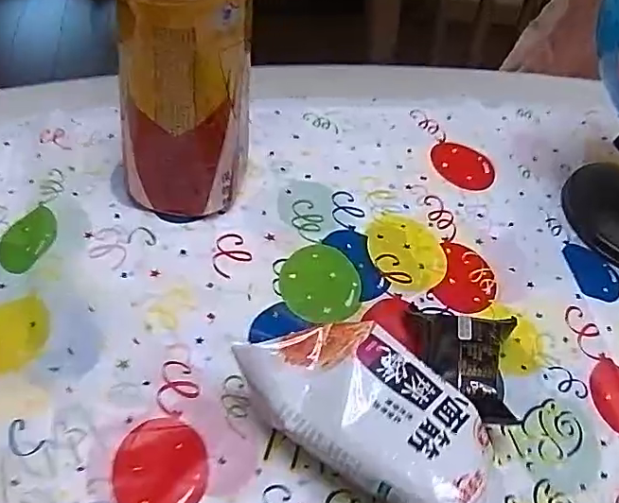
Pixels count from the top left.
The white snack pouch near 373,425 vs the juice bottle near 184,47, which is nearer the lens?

The white snack pouch.

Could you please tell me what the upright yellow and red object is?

It looks like a drink container, such as a can.

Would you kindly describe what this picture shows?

A yellow and red drink container, a white packet and a small black packet are on a table covered with a colourful balloon-patterned cloth, with parts of other objects at the edges.

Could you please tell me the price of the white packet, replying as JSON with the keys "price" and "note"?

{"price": null, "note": "The price of the white packet can't be told from the photo."}

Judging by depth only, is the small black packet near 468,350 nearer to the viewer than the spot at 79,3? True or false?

True.

